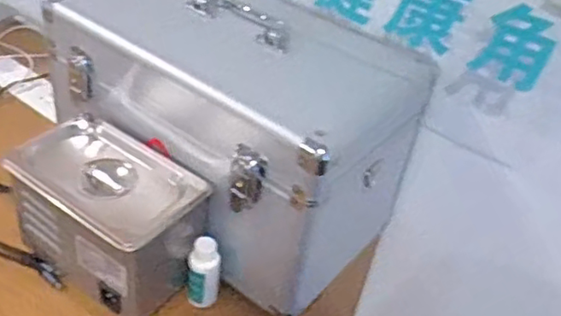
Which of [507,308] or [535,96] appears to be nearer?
[535,96]

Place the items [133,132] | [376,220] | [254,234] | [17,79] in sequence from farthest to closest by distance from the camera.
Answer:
1. [17,79]
2. [376,220]
3. [133,132]
4. [254,234]

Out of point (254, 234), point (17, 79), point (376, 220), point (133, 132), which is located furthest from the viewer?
point (17, 79)

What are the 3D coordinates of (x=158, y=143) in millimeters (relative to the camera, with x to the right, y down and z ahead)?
(-119, -14, 599)

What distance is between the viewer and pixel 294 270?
56.1cm

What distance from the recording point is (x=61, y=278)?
2.011 ft

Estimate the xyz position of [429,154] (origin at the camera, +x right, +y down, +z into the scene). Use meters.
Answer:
(0.161, -0.004, 0.686)

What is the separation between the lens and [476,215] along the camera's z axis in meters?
0.692

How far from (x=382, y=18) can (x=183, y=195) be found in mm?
259

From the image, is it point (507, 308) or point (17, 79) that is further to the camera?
point (17, 79)

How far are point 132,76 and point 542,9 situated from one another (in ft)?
1.183

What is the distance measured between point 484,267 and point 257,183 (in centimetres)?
33.6

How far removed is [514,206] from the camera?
0.639 m

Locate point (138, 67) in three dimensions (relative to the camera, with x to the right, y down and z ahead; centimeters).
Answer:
(-13.0, -8.3, 56.0)

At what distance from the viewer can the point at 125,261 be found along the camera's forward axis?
0.527 metres

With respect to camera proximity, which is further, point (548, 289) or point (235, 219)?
point (548, 289)

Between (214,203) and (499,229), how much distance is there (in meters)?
0.311

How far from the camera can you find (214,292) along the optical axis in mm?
611

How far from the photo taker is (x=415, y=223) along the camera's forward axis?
30.54 inches

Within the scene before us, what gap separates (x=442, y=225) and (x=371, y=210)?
5.12 inches

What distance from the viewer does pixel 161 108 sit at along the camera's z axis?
56.6cm

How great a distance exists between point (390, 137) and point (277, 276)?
169mm

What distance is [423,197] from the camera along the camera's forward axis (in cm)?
74.2
